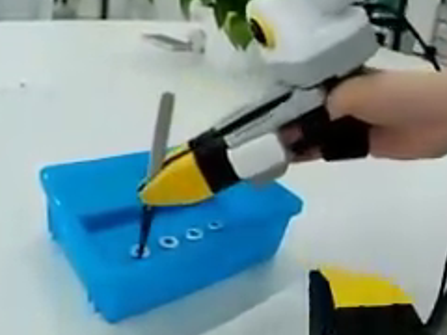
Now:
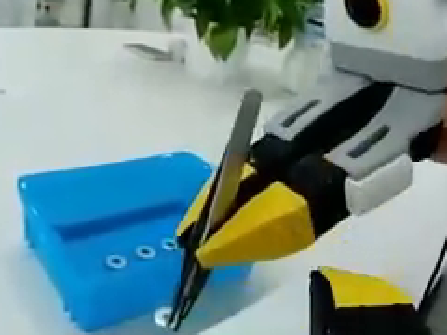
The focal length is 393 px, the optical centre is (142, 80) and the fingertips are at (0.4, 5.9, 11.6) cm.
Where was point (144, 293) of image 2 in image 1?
[168, 282]
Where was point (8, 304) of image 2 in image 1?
[30, 296]
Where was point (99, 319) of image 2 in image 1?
[123, 309]
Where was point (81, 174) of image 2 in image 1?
[103, 164]
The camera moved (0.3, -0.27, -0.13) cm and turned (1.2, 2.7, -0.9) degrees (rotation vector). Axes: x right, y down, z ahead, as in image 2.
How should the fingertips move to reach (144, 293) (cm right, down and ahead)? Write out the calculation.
Match in image 1: (168, 282)
Lens distortion: too large to triangulate
Depth ≈ 21.7 cm
Right of the camera ≈ 0.1 cm
Down from the camera ≈ 13.1 cm
From the fingertips = (right, down, depth) − fingertips = (0.1, 13.1, 21.7) − (0.4, 5.9, 11.6) = (-0.3, 7.2, 10.1) cm
Would closing now pinch that exact spot? no
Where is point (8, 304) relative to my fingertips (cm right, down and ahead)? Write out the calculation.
Match in image 1: (30, 296)
Lens distortion: too large to triangulate
Depth ≈ 21.8 cm
Right of the camera ≈ -8.8 cm
Down from the camera ≈ 14.7 cm
From the fingertips = (right, down, depth) − fingertips = (-8.8, 14.7, 21.8) − (0.4, 5.9, 11.6) = (-9.2, 8.8, 10.2) cm
Would closing now pinch that exact spot? no
